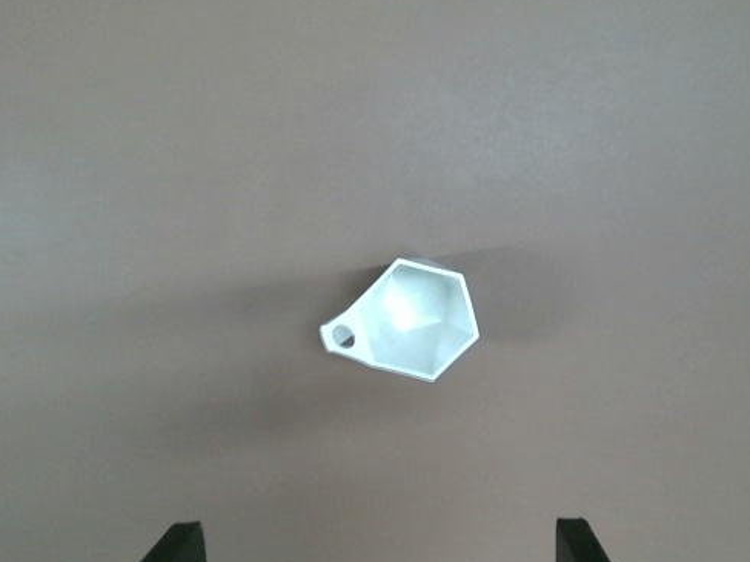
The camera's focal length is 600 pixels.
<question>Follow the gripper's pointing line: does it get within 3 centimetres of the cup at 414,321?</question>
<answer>yes</answer>
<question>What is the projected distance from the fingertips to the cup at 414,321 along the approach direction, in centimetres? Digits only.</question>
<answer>32.2</answer>
